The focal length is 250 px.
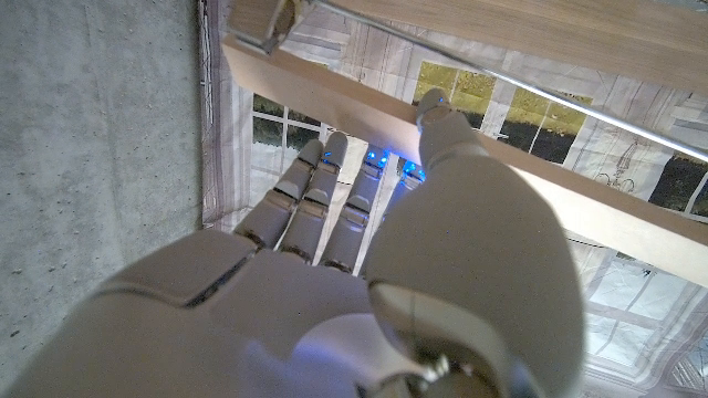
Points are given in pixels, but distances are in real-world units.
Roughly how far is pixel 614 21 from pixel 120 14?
73.1 cm

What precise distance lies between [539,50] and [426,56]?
19.5 centimetres

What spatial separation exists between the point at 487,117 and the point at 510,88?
62 millimetres

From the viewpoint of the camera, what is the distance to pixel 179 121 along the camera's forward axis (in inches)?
23.39

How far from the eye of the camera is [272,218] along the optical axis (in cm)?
11.1

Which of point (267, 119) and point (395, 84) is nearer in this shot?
point (395, 84)

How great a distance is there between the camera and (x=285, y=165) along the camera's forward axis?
613 mm

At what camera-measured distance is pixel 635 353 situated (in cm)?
62.5

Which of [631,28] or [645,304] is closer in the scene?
[631,28]

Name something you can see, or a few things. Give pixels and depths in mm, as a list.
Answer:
- wooden bar [331, 104]: 135 mm

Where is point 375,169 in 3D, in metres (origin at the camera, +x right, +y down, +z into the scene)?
(0.010, -0.021, 0.150)

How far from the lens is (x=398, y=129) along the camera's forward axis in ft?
0.44

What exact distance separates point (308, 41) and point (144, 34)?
30.5cm

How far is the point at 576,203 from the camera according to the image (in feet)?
0.42

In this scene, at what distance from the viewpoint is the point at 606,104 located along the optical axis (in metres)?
0.48

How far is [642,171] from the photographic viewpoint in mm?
512

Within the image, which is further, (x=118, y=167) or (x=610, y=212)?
(x=118, y=167)

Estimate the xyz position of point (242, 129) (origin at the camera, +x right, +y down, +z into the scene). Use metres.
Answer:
(-0.281, -0.175, 0.598)
